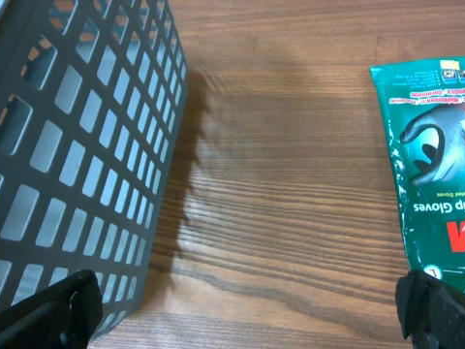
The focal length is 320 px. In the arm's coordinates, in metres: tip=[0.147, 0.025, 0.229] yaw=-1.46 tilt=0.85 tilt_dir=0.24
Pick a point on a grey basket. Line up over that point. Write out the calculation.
Grey basket: pixel (66, 91)
Going straight down, the gripper lands at: (285, 298)
Error right in the picture: about -0.113 m
Error up in the picture: about 0.105 m
Picture right, in the arm's axes = (cos(yaw), sin(yaw)) = (cos(-1.46), sin(-1.46)) = (0.111, -0.994)
Picture up, in the arm's axes = (-sin(yaw), cos(yaw)) = (0.994, 0.111)
Move = error right * picture right + error up * picture up = -0.113 * (0.111, -0.994) + 0.105 * (0.994, 0.111) = (0.092, 0.124) m
New position = tip + move = (0.147, 0.025) + (0.092, 0.124) = (0.239, 0.149) m
Distance to move = sqrt(0.092^2 + 0.124^2) = 0.154 m
Already lined up (within 0.02 m)? 0.154 >= 0.02, so no
